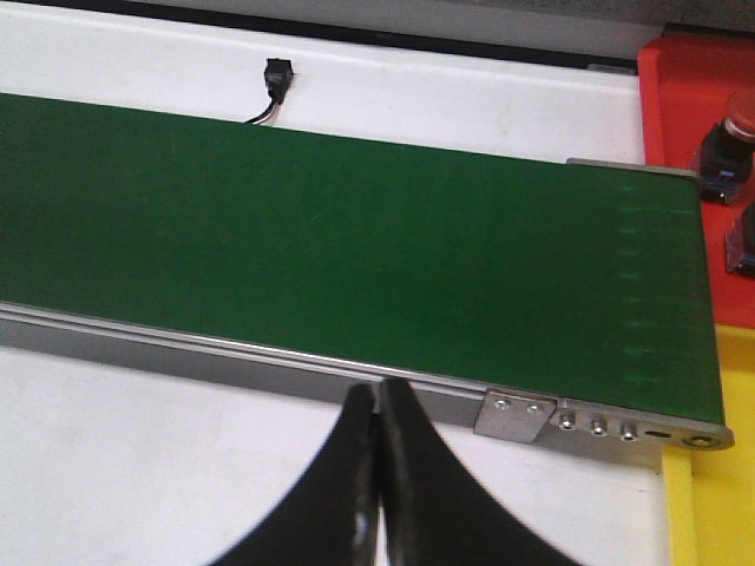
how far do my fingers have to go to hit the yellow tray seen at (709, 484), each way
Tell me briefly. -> Should be 180mm right, 150mm down and 156mm forward.
